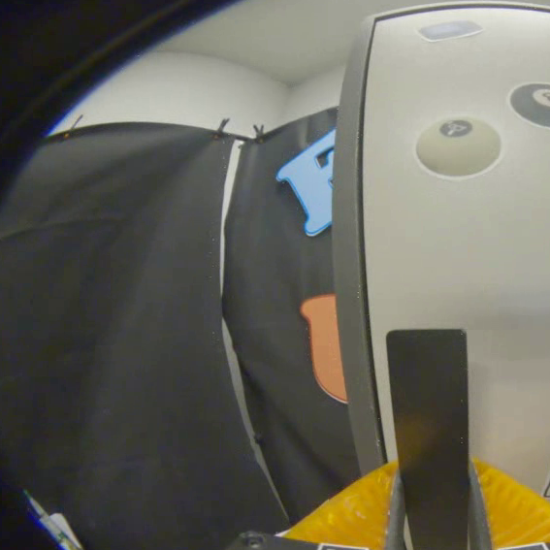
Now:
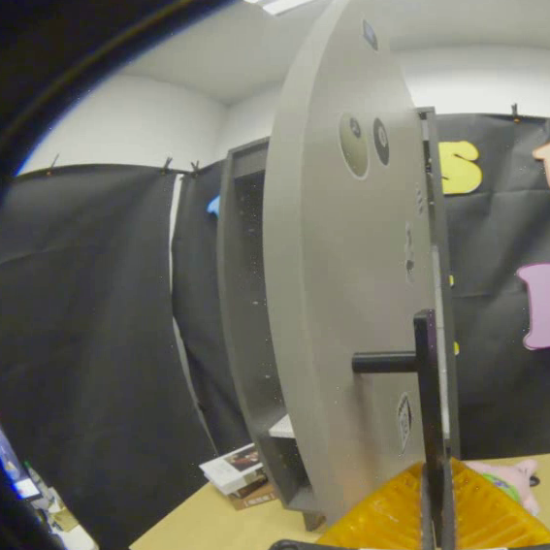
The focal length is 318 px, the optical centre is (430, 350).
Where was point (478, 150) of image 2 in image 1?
out of view
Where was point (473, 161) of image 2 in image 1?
out of view
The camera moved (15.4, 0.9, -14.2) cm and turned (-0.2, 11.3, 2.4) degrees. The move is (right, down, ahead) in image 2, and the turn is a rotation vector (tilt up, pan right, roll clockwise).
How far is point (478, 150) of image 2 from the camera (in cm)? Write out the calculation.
Match in image 1: out of view, so can't triangulate
Estimated depth ~ 94.0 cm
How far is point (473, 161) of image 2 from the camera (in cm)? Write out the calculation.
Match in image 1: out of view, so can't triangulate
Estimated depth ~ 94.8 cm
